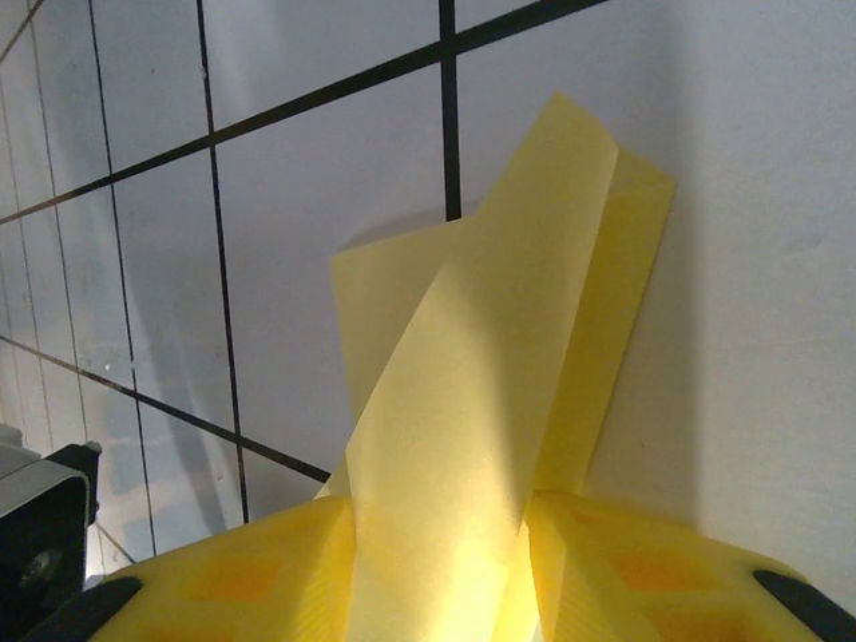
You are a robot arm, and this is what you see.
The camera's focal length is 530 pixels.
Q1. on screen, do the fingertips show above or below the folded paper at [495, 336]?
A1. below

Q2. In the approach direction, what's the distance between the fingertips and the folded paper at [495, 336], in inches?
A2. 0.6

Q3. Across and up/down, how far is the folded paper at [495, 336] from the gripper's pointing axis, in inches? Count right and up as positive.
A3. [0.4, 1.1]

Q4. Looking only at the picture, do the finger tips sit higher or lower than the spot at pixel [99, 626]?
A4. higher

